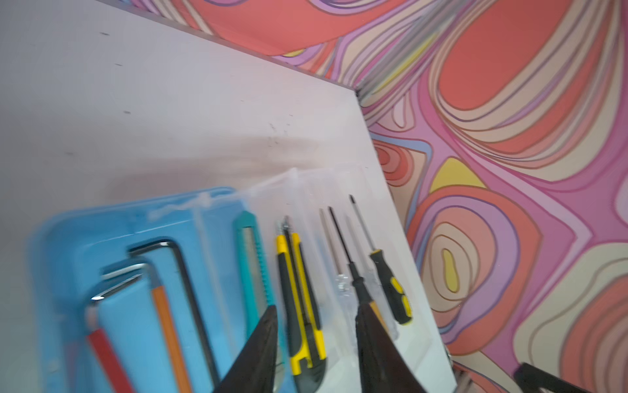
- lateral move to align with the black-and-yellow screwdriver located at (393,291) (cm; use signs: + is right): +9.4
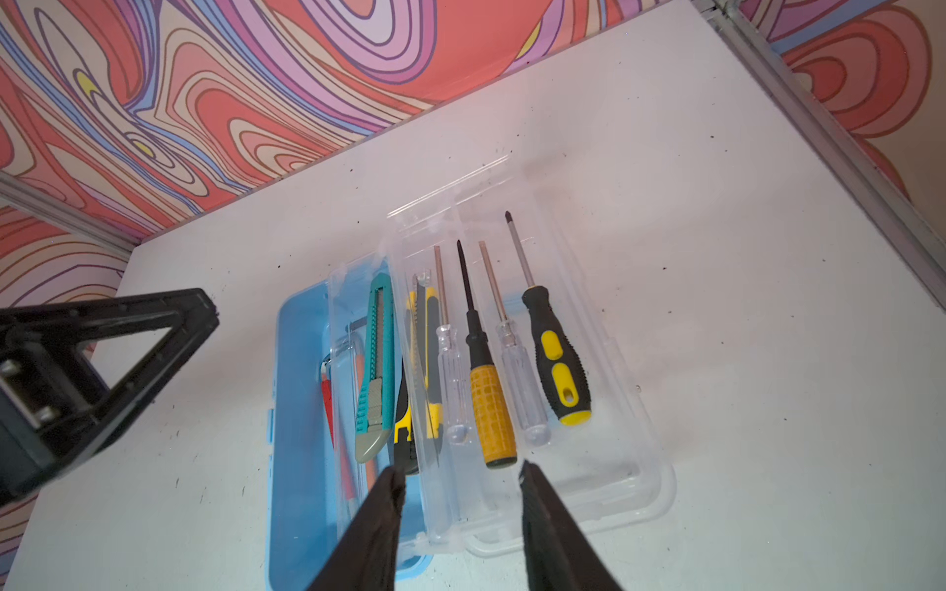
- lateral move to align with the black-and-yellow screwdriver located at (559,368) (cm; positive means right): +6.3
